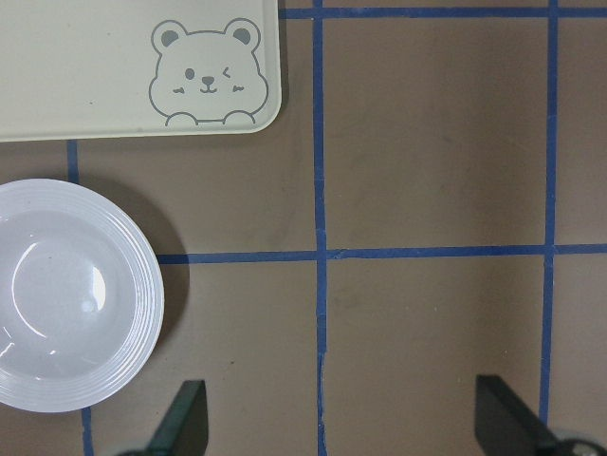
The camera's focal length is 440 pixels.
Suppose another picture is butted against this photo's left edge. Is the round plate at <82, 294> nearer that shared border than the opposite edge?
yes
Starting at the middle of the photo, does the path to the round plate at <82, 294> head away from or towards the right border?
away from
